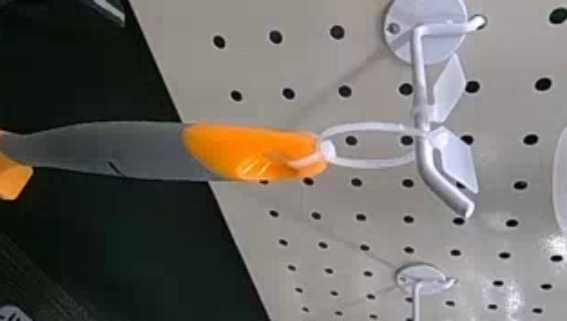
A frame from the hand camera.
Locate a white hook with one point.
x=430, y=135
